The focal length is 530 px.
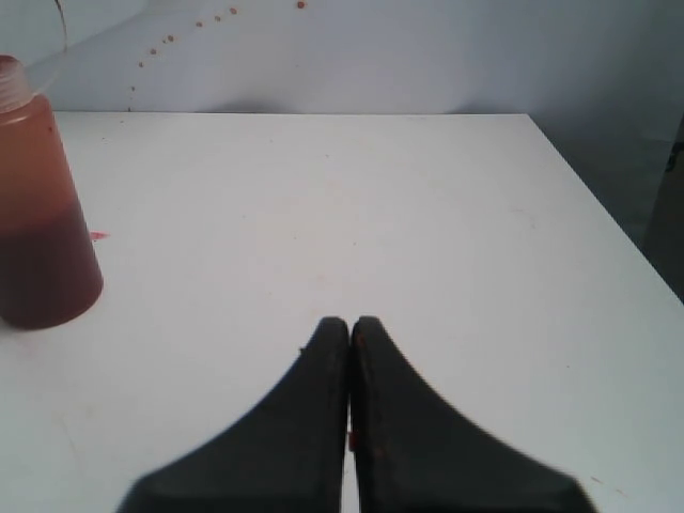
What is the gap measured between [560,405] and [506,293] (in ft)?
0.344

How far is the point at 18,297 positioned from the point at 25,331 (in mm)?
30

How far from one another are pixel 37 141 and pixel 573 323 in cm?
37.5

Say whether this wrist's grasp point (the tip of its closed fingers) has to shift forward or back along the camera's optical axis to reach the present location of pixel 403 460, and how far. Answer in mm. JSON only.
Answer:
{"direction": "back", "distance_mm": 59}

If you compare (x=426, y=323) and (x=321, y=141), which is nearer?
(x=426, y=323)

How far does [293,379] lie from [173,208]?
1.474ft

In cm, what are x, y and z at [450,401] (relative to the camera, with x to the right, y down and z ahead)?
(6.8, 10.3, 32.7)

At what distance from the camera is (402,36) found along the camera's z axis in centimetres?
66.6

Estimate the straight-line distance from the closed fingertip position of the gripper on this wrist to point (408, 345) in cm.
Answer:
25.2

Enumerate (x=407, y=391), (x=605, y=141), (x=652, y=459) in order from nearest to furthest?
(x=407, y=391) < (x=652, y=459) < (x=605, y=141)

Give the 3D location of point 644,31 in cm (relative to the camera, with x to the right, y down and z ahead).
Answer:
(37.6, -25.1, 65.6)

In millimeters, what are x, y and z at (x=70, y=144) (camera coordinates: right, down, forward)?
(-317, -106, 622)

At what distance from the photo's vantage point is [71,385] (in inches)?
12.99

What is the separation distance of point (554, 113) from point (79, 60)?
2.048ft

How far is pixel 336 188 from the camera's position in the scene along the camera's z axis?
54.7 cm

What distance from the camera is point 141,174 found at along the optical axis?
1.850 feet

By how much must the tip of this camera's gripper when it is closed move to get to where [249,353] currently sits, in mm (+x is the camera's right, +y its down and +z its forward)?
(-63, 46, 235)

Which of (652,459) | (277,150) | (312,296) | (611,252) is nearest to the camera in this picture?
(652,459)

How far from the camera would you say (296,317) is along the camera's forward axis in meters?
0.384

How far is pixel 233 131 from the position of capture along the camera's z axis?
66.2cm

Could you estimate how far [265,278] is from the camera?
1.384 ft

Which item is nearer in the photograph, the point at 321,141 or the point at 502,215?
the point at 502,215

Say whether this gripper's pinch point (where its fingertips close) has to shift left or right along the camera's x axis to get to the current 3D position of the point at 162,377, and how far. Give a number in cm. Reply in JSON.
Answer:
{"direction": "left", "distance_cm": 11.4}

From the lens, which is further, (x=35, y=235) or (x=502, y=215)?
(x=502, y=215)

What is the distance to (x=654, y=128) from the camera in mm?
725

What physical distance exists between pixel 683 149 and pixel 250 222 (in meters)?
0.614

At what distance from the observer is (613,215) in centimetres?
80.3
